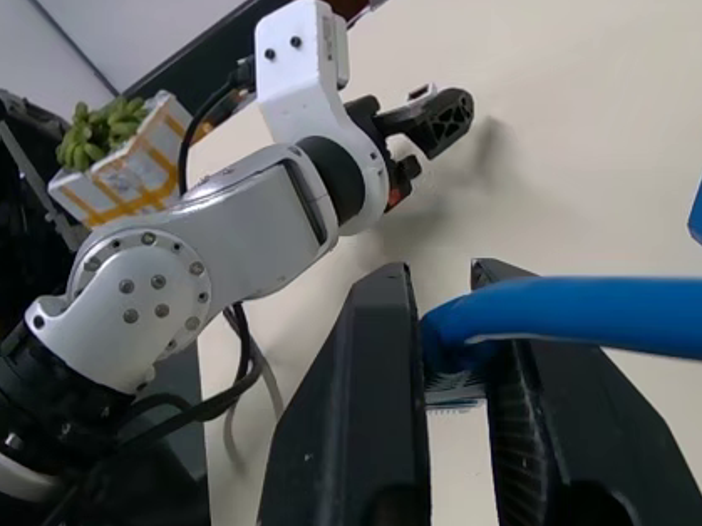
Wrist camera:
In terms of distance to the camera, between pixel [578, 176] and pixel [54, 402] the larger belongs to pixel [578, 176].
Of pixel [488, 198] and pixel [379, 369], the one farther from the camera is pixel [488, 198].
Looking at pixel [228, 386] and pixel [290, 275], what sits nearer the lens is pixel [290, 275].
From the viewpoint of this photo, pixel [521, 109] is 15 in away.
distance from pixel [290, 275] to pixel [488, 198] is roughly 5 in
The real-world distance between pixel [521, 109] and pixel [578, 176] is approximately 3 in.
